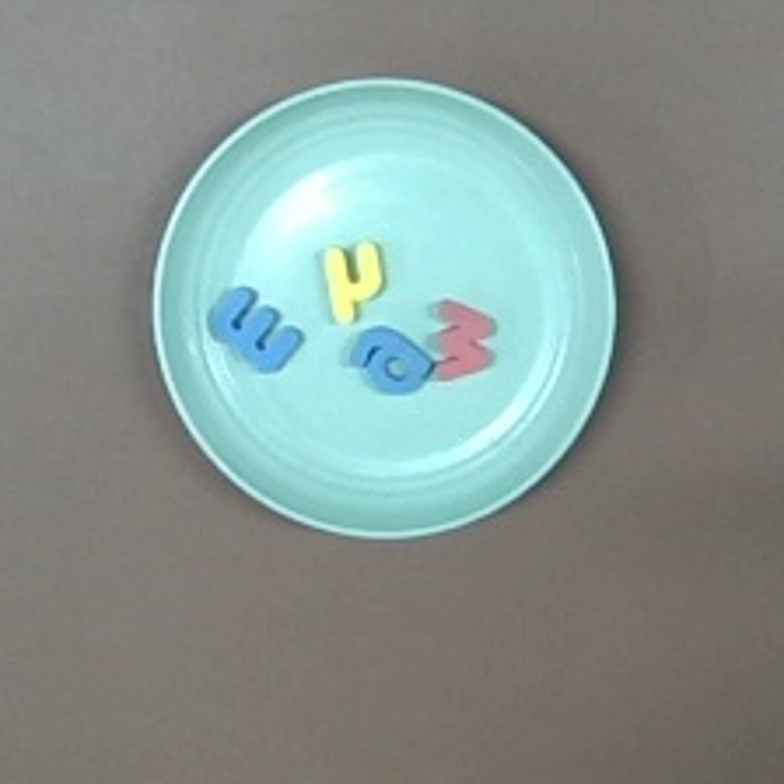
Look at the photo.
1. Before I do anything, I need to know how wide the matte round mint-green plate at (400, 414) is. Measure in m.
0.200 m
